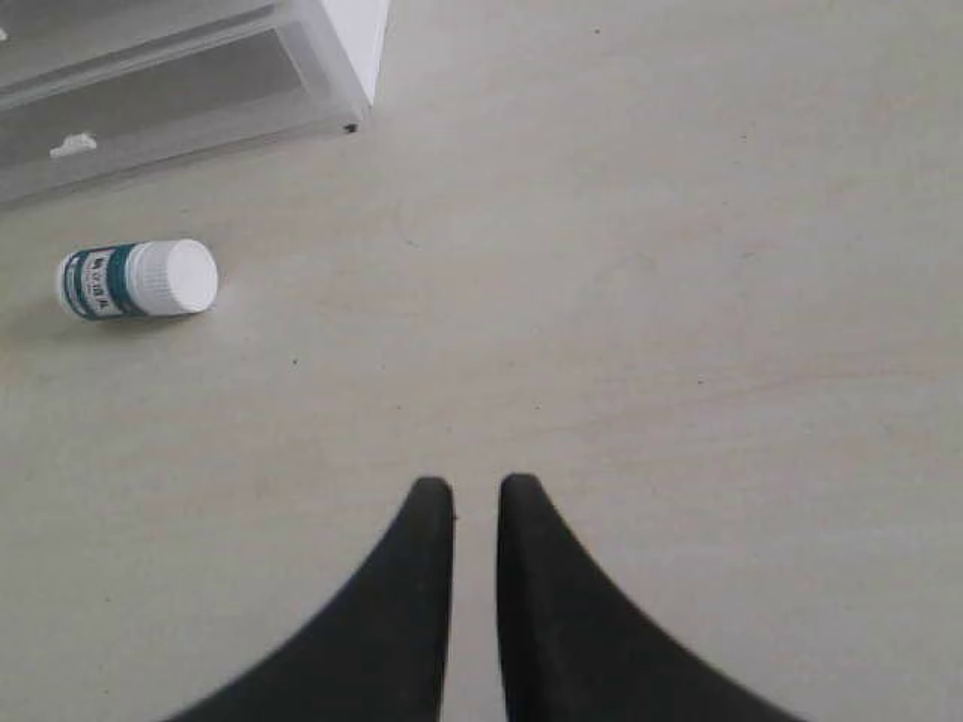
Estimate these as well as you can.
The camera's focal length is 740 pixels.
How much jaw opening does the bottle located at (136, 280) require?
3.6 centimeters
Estimate the actual length of the bottle located at (136, 280).
7.7 centimeters
